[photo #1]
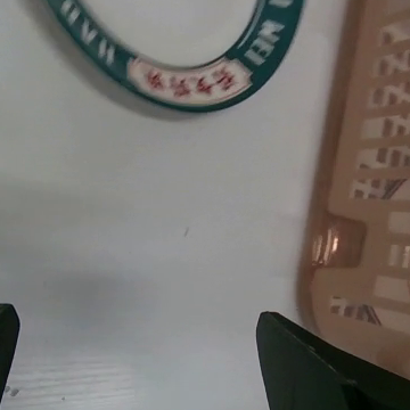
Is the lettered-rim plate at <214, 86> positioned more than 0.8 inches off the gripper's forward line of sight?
Yep
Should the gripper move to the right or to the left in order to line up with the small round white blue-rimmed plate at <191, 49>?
right
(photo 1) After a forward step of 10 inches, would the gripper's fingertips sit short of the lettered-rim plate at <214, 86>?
Nope
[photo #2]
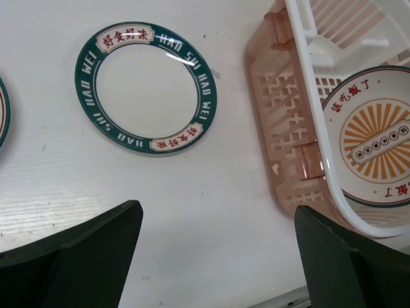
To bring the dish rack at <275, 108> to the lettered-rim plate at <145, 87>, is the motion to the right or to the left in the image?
left
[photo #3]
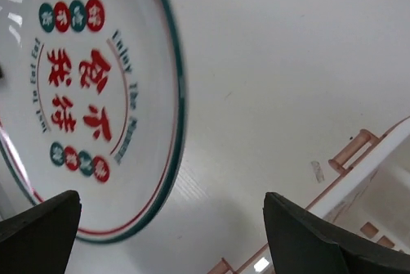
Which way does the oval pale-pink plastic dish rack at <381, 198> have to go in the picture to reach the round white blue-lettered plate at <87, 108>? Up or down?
up
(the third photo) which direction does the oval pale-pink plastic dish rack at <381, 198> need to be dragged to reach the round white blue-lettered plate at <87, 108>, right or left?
left
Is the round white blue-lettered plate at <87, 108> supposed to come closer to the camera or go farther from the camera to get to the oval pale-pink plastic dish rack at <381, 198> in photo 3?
farther
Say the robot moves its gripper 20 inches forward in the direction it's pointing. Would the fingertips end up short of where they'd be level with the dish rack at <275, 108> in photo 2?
Nope
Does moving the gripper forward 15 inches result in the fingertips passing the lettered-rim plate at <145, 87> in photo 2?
Yep
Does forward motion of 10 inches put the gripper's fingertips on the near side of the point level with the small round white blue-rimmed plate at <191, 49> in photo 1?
Nope
